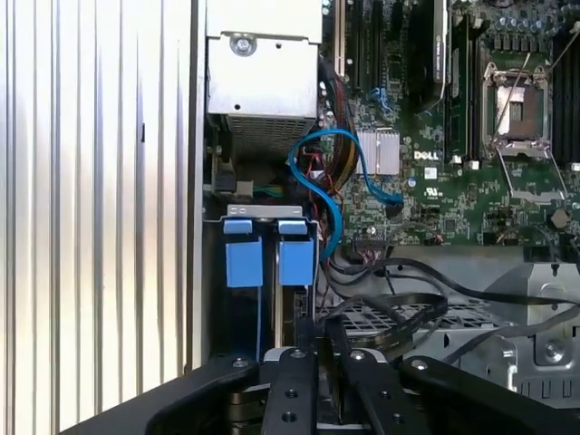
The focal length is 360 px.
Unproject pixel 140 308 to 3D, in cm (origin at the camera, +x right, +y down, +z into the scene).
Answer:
(-14.5, 8.4, 34.7)

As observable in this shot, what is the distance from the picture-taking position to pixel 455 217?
0.373 metres

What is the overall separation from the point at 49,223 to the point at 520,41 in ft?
1.672

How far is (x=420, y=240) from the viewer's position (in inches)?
14.45

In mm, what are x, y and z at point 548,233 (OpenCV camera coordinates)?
(279, 12, 382)

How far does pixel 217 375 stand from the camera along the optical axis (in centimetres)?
9.6

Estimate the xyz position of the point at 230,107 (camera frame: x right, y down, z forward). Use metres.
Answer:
(-0.033, -0.064, 0.199)

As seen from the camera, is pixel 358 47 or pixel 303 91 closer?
pixel 303 91

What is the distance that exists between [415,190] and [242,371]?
1.021 ft

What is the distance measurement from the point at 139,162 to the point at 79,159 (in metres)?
0.055

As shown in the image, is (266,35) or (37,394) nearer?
(266,35)

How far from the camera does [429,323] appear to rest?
292mm

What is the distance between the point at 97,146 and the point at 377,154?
0.271 metres

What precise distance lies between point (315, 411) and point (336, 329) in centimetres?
6.0

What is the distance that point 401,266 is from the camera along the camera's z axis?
0.376 meters

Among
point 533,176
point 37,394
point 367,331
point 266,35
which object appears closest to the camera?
point 266,35

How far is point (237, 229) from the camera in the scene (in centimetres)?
20.5

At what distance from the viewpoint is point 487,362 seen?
0.254m

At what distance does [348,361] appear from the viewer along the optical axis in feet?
0.348

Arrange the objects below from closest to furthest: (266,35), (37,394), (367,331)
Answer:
(266,35) → (367,331) → (37,394)

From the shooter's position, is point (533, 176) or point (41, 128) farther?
point (533, 176)

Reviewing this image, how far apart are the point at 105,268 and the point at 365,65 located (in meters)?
0.322

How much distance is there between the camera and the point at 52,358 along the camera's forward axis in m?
0.335
